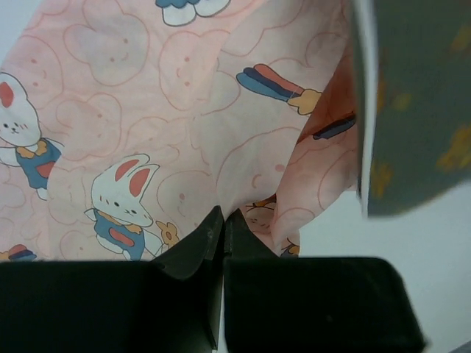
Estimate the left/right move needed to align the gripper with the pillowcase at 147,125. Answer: 7.4 centimetres to the left.
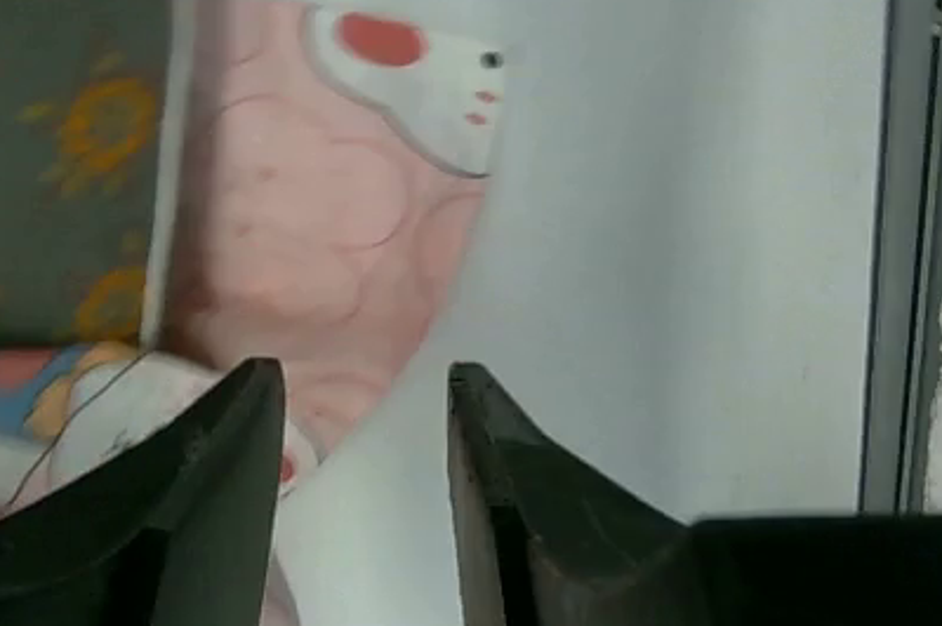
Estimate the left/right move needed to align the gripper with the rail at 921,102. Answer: 14.7 centimetres to the right.
